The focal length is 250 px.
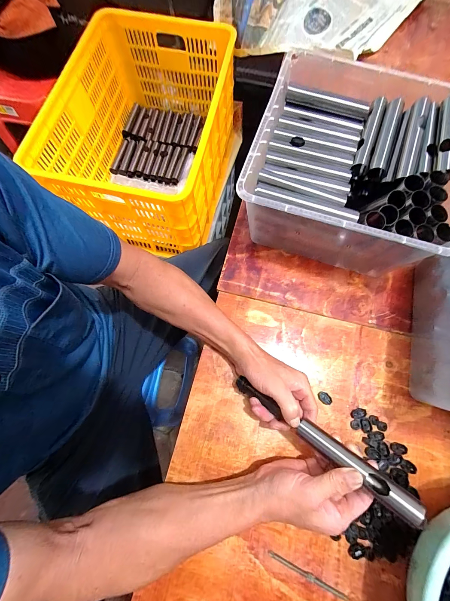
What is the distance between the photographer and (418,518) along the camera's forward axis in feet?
0.771

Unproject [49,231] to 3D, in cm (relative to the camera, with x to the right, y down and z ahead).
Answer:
(-19.3, -7.5, 29.0)

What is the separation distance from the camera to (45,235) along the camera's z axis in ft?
0.939

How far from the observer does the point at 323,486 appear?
0.868 ft

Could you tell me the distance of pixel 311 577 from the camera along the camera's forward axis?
0.313m

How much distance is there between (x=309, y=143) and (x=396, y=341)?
0.365m

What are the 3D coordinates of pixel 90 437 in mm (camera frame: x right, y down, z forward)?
(-250, 258, 468)

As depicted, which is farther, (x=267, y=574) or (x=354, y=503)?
(x=267, y=574)

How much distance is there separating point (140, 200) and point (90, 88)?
1.636 feet

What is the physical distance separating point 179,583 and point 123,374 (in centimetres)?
33.0

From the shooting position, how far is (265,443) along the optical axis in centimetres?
36.7

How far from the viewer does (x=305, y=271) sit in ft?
1.495

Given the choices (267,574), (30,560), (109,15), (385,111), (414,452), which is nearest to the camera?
(30,560)

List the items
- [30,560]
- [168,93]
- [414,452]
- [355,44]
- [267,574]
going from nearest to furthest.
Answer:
[30,560] < [267,574] < [414,452] < [355,44] < [168,93]

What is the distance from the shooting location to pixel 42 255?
291 millimetres

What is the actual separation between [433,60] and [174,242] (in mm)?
782

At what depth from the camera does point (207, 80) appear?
900mm

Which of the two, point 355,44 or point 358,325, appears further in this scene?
point 355,44

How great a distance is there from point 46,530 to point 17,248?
1.023ft

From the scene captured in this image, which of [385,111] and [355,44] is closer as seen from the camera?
[385,111]

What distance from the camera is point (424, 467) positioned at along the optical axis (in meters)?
0.349

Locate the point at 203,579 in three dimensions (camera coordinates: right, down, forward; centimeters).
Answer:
(-2.7, 37.1, 31.9)

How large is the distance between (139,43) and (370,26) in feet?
2.230
